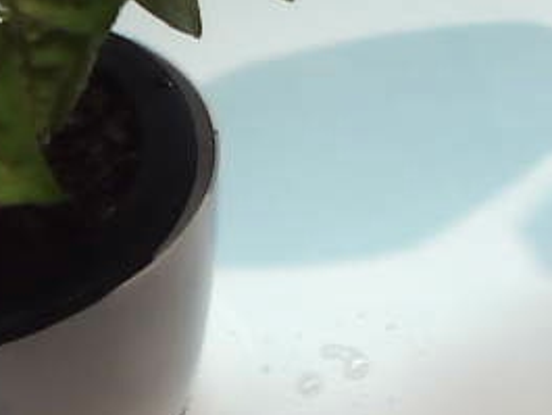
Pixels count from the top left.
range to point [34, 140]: 168 millimetres
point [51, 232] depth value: 267 millimetres
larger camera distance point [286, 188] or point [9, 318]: point [286, 188]
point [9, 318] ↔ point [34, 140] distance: 88 millimetres
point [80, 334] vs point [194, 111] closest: point [80, 334]
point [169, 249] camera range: 260 millimetres
